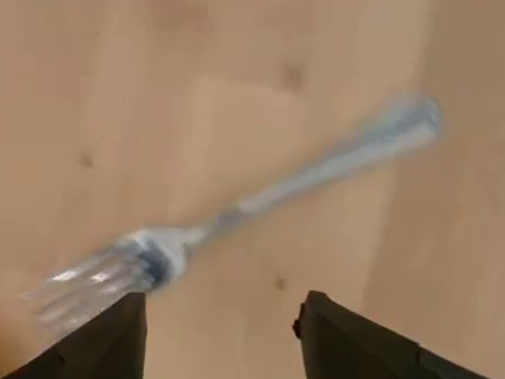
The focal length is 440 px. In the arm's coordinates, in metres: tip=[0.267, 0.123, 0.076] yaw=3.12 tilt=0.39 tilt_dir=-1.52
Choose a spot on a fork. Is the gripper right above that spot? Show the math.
Fork: at (143, 262)
Where the gripper would land: (220, 286)
Error right in the image ≈ -0.033 m
Error up in the image ≈ 0.010 m
Image right, in the arm's axes = (cos(yaw), sin(yaw)) = (cos(3.12), sin(3.12)) = (-1.000, 0.022)
Image up, in the arm's axes = (-sin(yaw), cos(yaw)) = (-0.022, -1.000)
Move = error right * image right + error up * image up = -0.033 * (-1.000, 0.022) + 0.010 * (-0.022, -1.000) = (0.033, -0.011) m
Target = tip + move = (0.267, 0.123) + (0.033, -0.011) = (0.300, 0.112) m
Distance to move = sqrt(0.033^2 + (-0.011)^2) = 0.035 m
Lined up (within 0.02 m)? 0.035 >= 0.02, so no
